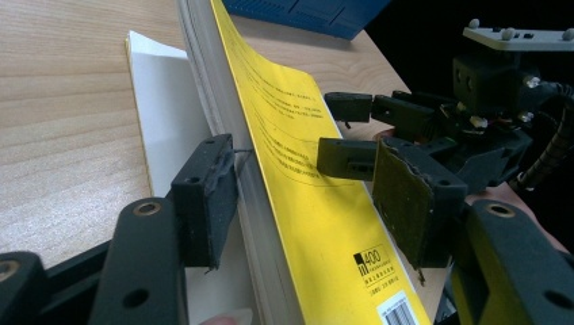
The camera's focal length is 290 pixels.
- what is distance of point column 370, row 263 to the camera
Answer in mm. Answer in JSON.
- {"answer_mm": 170}
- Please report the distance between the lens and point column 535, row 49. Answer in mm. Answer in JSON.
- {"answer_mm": 167}
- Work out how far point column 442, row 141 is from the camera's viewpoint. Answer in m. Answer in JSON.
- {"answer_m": 0.180}
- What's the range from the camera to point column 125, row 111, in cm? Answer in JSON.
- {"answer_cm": 14.1}
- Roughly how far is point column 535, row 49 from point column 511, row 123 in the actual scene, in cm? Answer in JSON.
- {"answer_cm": 4.5}
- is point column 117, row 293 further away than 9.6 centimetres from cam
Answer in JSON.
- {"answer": false}
